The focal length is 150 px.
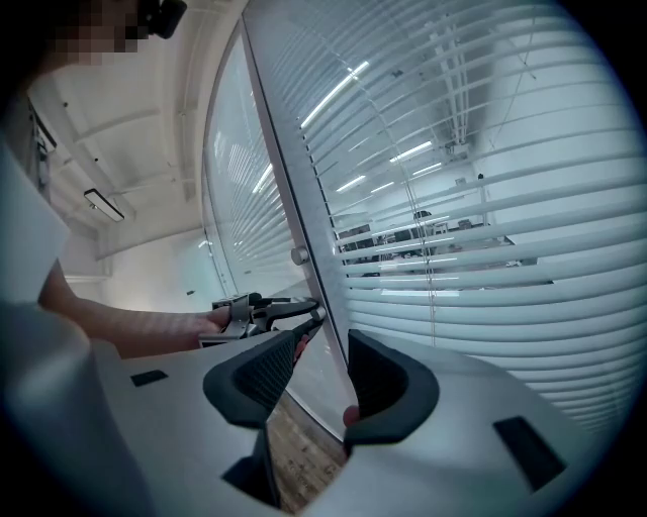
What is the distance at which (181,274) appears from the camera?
9.544ft

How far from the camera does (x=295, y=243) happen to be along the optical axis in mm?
273

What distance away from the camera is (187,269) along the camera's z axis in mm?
3023

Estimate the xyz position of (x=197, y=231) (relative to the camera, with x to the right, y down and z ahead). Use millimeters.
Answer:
(-3204, -595, 3329)

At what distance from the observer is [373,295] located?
227mm

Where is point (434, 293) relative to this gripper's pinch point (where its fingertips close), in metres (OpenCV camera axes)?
(0.146, -0.005, 0.052)

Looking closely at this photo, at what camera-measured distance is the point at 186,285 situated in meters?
2.936

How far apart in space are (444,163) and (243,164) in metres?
0.538

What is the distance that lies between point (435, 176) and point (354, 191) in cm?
10.5

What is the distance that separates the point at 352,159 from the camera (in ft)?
0.604

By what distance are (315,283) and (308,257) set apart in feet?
0.152

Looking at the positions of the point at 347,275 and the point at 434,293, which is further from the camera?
the point at 347,275

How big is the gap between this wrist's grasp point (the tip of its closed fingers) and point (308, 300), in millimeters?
148

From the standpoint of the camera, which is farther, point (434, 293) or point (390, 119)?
point (434, 293)

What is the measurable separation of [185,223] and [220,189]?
3.823 m

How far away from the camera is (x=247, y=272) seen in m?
0.711

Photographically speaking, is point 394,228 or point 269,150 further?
point 269,150

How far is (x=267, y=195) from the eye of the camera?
366mm

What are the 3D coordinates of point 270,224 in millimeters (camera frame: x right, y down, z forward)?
(-136, -81, 398)

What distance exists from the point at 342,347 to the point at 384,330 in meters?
0.103

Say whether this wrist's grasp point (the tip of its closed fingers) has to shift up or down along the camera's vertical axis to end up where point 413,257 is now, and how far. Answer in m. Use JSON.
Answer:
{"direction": "up", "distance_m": 0.049}

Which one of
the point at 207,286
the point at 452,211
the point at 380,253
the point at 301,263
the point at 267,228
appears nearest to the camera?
the point at 452,211

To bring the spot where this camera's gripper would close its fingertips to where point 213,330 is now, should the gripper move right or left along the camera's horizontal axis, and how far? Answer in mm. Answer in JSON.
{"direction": "left", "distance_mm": 150}

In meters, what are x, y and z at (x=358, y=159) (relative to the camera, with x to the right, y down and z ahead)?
(0.049, -0.125, 0.178)

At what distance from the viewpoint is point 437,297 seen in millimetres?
157

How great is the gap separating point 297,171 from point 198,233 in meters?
4.427

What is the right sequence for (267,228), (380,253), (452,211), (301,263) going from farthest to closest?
(267,228) > (301,263) > (380,253) > (452,211)
